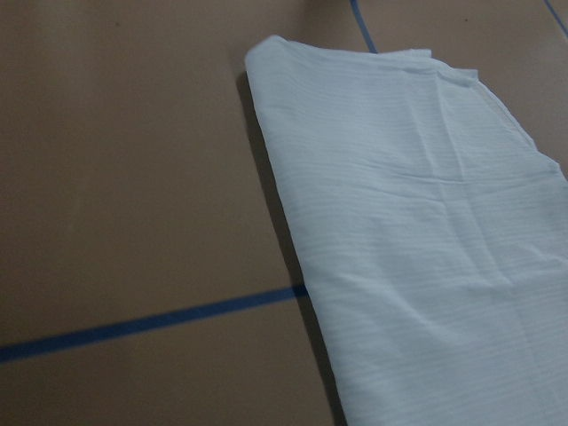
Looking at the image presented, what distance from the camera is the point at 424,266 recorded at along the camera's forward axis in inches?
14.35

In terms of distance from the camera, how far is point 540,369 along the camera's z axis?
364 millimetres

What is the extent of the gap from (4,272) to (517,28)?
705 mm

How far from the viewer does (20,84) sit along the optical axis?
324 millimetres

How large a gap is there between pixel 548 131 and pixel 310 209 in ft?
1.211

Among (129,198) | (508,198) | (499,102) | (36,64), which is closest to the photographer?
(129,198)

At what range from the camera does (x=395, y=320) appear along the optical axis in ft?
1.090

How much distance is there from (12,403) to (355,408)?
0.709ft

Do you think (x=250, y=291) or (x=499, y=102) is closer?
(x=250, y=291)

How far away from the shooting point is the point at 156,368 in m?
0.269

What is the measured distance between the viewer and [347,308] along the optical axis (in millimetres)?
324

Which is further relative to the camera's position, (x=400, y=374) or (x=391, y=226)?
(x=391, y=226)

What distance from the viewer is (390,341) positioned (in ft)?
1.059

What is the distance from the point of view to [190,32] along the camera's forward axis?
1.324ft

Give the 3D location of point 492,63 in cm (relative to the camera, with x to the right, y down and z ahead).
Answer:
(27.7, -20.3, 55.0)

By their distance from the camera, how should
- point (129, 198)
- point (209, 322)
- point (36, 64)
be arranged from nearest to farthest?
point (209, 322) → point (129, 198) → point (36, 64)

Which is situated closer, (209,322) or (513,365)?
(209,322)

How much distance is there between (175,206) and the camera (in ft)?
1.055

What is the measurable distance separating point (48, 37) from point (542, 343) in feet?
1.687

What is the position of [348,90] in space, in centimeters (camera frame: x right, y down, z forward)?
(6.8, -13.2, 43.8)

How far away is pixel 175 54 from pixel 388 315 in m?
0.301

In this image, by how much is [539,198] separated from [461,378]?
0.241 meters

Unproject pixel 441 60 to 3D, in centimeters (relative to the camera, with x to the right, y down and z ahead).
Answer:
(19.6, -19.3, 51.5)
